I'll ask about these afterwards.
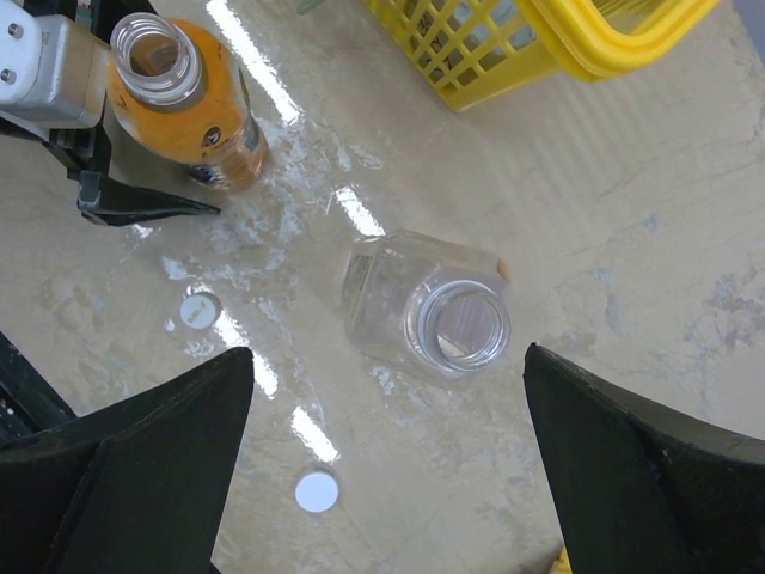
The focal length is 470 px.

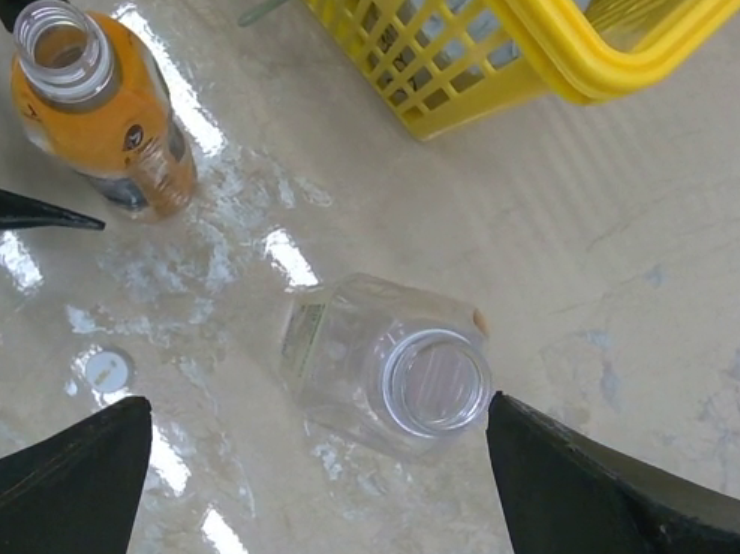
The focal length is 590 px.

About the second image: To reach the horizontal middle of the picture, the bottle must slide right.
